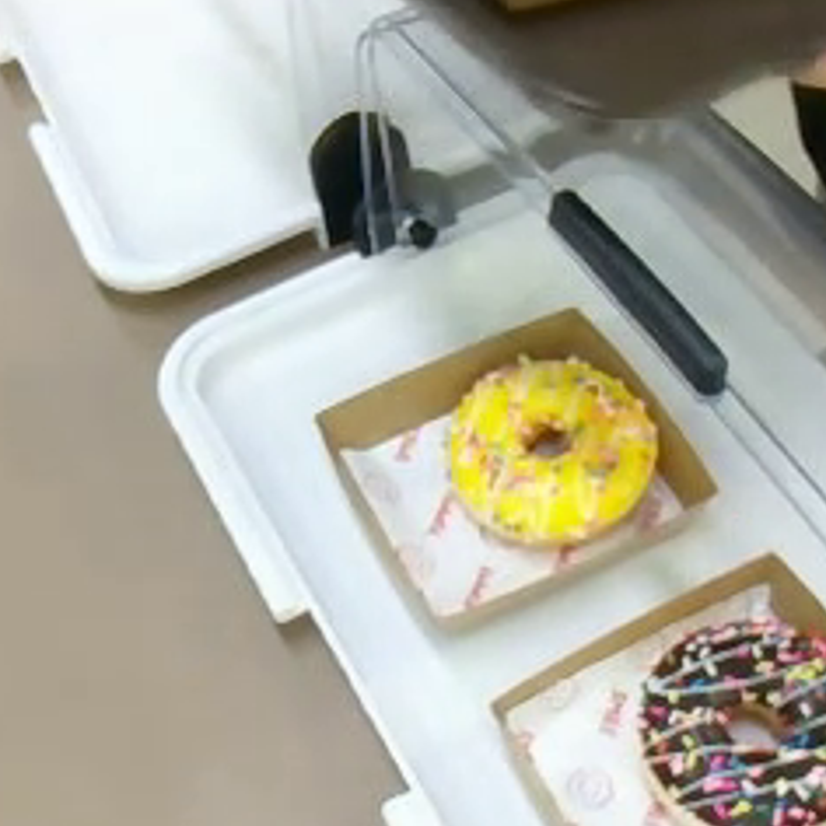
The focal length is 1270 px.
If the camera rolled a half turn around its lens axis, which side of the image would the yellow donut near (x=554, y=449) be on, left or right?
Left.
Wiping the photo from its right edge toward its left edge, which gets reached sooner, the sprinkled donut near (x=750, y=799) or the yellow donut near (x=554, y=449)?
The sprinkled donut.
